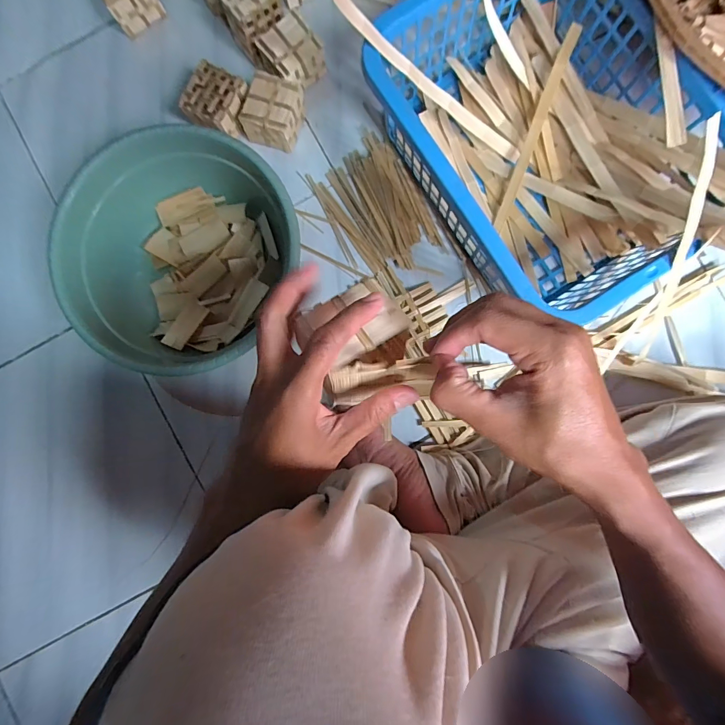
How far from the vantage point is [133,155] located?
45.5cm

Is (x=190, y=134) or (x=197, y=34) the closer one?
(x=190, y=134)

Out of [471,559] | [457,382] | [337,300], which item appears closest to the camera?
[457,382]

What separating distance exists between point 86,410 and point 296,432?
491mm

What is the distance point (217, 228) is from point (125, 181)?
0.12 meters

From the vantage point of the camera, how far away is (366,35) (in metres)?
0.40

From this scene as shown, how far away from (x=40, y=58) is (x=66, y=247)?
1.173ft

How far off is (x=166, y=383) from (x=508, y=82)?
2.117 feet

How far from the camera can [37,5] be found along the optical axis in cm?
55.4

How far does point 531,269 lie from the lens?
0.54 m

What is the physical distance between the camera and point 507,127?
0.53 metres

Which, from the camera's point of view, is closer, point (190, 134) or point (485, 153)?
point (190, 134)

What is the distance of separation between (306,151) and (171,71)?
23.4cm

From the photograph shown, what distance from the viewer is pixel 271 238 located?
1.744 ft

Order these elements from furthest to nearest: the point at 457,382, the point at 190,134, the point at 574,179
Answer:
the point at 574,179 → the point at 190,134 → the point at 457,382

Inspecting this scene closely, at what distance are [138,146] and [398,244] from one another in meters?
0.34

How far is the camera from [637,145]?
0.48 metres

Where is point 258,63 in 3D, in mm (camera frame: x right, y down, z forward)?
(-149, -427, 533)

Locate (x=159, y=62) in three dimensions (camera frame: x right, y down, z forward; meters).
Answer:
(-0.302, -0.447, 0.555)

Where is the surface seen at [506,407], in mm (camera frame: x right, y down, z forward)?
(83, 26, 214)

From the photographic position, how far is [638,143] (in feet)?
1.57

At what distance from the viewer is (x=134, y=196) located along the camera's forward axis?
495 mm
